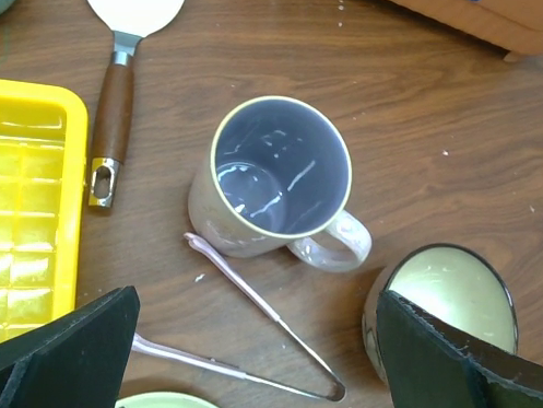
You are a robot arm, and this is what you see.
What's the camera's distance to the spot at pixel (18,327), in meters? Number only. 0.286
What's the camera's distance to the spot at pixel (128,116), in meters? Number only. 0.328
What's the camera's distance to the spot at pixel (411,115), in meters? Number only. 0.430
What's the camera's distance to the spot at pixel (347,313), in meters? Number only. 0.363
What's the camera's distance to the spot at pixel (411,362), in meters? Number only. 0.109
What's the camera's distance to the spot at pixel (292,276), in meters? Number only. 0.355
